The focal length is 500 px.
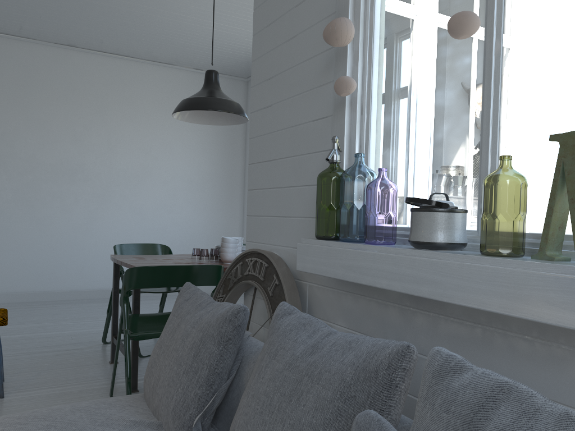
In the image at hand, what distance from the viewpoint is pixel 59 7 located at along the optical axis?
5823 millimetres

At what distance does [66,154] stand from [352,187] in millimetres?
4355

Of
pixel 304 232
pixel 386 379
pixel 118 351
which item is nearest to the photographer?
pixel 386 379

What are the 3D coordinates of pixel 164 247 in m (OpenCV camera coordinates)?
(-1.29, 0.24, 5.24)

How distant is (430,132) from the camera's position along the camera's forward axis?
5.70 feet

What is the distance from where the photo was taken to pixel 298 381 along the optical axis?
133 centimetres

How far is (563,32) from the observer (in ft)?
4.36

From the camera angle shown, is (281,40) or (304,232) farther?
(281,40)

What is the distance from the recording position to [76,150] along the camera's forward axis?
727cm

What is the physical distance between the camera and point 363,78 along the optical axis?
2034 millimetres

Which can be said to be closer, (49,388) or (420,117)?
(420,117)

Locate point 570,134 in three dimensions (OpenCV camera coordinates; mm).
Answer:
(657, -209, 1155)

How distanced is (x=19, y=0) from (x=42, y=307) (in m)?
3.78

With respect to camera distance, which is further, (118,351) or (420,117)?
(118,351)

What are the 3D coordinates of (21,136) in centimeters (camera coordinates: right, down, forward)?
(-370, -123, 692)

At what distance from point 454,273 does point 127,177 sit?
22.9ft

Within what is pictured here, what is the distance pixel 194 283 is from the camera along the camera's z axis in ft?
10.3

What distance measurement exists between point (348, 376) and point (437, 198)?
766mm

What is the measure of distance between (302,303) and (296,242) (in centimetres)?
29

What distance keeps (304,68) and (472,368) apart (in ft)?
5.71

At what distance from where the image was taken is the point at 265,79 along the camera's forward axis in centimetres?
272

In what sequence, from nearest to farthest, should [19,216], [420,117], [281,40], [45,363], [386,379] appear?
1. [386,379]
2. [420,117]
3. [281,40]
4. [45,363]
5. [19,216]

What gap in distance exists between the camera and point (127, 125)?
762 centimetres
